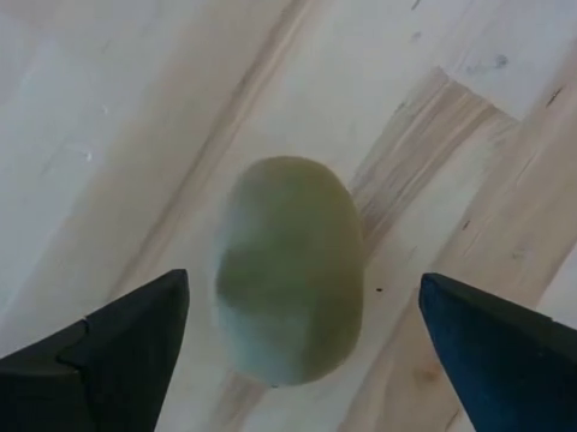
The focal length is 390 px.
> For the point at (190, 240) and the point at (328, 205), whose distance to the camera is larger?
The point at (190, 240)
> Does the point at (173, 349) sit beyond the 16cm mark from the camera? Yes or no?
No
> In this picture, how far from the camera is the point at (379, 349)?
About 14.5cm
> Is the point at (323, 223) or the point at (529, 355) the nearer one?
The point at (529, 355)
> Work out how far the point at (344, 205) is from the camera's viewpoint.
About 12.4cm
